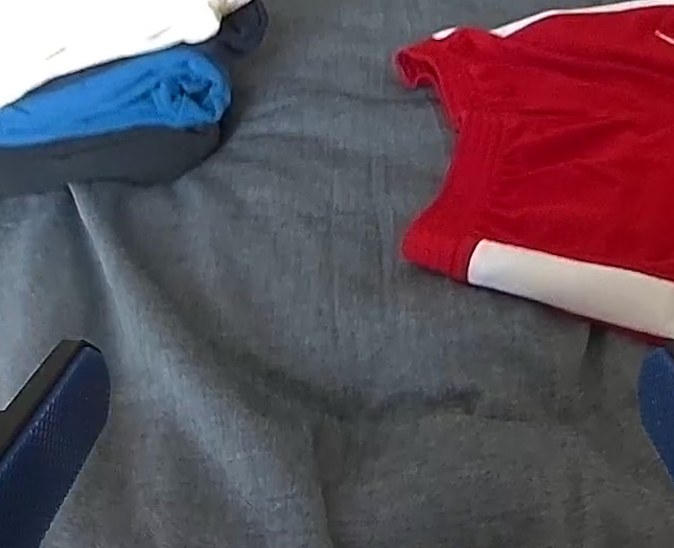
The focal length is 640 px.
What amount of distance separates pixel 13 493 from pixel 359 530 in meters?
0.172

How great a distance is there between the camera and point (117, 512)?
9.13 inches

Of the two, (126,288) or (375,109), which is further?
(375,109)

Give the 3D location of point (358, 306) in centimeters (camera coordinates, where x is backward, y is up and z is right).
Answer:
(-31.6, -1.6, 1.1)

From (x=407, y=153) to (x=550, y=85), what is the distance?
12.3cm

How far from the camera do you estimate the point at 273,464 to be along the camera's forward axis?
0.242m

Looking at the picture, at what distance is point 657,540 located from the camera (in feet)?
0.692

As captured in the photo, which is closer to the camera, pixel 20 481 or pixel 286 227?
pixel 20 481

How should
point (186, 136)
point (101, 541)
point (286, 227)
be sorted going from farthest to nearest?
1. point (186, 136)
2. point (286, 227)
3. point (101, 541)

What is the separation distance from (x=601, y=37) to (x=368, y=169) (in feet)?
0.777

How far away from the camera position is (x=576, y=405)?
26.8cm

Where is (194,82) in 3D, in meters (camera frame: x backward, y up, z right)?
(-0.395, 0.121, -0.093)

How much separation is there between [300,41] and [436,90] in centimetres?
14.5

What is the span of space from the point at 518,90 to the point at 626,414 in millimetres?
257

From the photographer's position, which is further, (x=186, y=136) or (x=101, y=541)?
(x=186, y=136)

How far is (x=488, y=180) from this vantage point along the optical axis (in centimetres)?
36.6

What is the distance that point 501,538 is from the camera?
8.67 inches

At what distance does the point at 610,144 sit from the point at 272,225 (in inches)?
8.37

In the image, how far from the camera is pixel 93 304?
325 mm

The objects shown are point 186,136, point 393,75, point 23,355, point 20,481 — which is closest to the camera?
point 20,481

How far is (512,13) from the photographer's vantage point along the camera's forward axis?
0.521 meters

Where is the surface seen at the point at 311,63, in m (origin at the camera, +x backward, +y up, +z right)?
(-0.495, 0.167, -0.021)

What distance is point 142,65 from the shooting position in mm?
376
